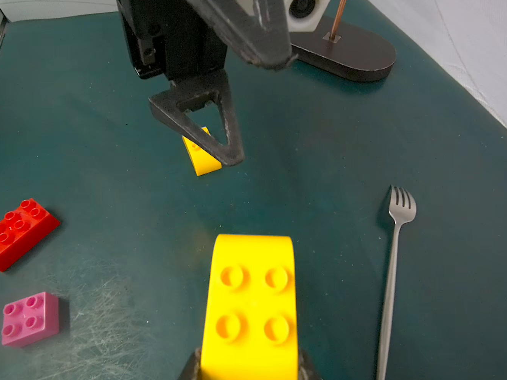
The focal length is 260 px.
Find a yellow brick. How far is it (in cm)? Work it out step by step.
Position in the image: (250, 332)
Edge pixels: (205, 322), (296, 325)
Span in pixels = √((296 − 205)² + (325 − 322)²) = 91 px
Real span ≈ 3.2 cm
Depth = focal length × real span ÷ span in pixels = 260 × 3.2 ÷ 91 = 9.1 cm
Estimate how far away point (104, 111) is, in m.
0.366
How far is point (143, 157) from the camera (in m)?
0.327
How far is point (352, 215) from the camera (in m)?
0.297
